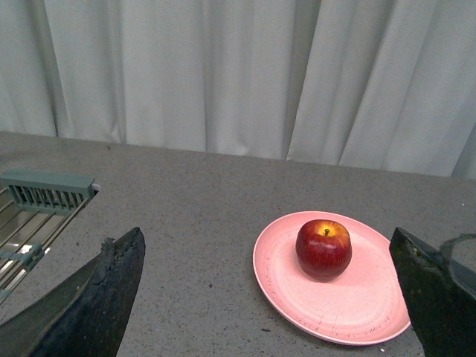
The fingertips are 276 millimeters off the table.
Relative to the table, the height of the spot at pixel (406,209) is 0 millimeters.
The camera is 345 millimeters above the table.
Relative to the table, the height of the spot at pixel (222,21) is 302 millimeters.
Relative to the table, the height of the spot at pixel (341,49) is 266 millimeters.
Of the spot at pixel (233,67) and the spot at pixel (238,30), the spot at pixel (233,67) is lower.
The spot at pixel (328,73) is 218 millimeters above the table.
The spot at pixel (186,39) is 264 millimeters above the table.
